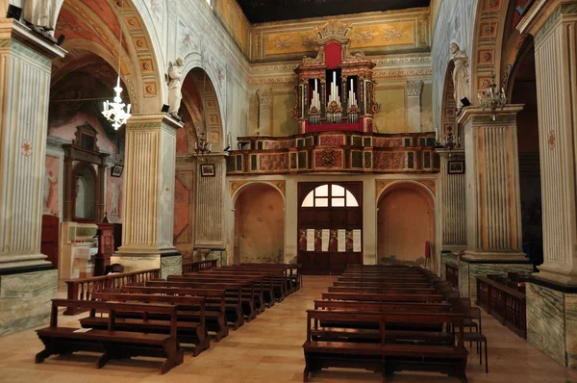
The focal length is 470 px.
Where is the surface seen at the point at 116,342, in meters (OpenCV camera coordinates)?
(-1.90, 1.66, 5.20)

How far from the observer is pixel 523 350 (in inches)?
237

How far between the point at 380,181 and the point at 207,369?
12215mm

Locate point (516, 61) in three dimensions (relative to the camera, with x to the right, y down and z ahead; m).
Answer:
(4.94, -2.82, 10.18)

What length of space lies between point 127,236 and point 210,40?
23.3 feet

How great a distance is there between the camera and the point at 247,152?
16875 mm

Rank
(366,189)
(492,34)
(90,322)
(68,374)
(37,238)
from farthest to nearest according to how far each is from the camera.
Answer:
(366,189)
(492,34)
(37,238)
(90,322)
(68,374)

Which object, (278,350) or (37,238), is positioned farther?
(37,238)

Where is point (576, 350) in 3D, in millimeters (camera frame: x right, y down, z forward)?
(3145, 1738, 5137)

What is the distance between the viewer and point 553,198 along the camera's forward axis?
5.71m

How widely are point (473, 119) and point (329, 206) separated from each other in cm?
753

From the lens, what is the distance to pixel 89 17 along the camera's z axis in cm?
1103

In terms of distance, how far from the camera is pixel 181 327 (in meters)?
5.73

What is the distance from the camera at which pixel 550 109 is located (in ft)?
19.1

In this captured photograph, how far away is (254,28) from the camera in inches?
784

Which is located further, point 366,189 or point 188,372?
point 366,189

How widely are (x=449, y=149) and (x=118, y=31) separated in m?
10.2

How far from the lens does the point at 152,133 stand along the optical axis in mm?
11344

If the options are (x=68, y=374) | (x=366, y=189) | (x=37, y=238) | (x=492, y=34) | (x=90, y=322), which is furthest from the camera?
(x=366, y=189)

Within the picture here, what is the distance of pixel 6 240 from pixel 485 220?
871 centimetres

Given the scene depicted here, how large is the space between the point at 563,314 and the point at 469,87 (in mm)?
6308

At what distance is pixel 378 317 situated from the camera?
15.9 feet
